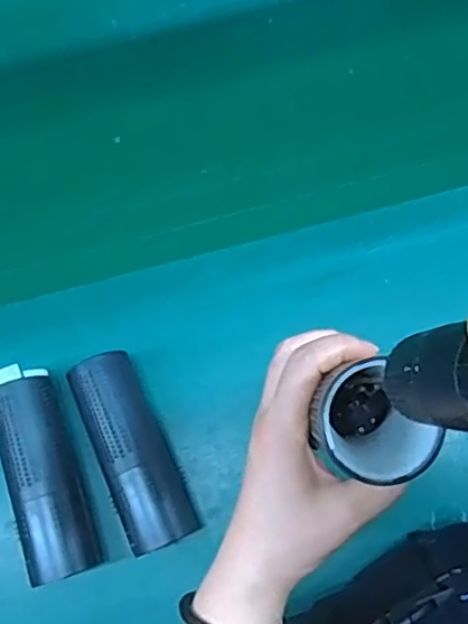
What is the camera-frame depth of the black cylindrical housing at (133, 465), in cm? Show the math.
Edge pixels: (98, 354), (170, 544)
Physical size parallel to the image plane ~ 17.0 cm
Size in pixels = sqrt((170 - 98)**2 + (544 - 354)**2) = 203 px
Focal length ~ 670 px
Depth = focal length * physical size / size in pixels = 670 * 17.0 / 203 = 56.1 cm
